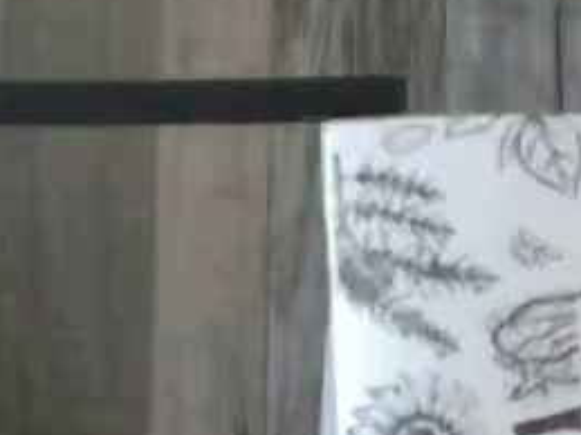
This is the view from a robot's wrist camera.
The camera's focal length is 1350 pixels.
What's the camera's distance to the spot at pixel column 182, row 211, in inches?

about 21.7in

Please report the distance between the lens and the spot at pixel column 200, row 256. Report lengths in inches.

about 21.6in

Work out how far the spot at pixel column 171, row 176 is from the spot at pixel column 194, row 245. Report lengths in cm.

about 3.0cm

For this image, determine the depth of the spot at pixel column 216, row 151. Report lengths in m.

about 0.555m

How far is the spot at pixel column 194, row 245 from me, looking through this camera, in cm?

about 54.9cm

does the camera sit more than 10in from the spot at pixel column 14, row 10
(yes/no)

yes

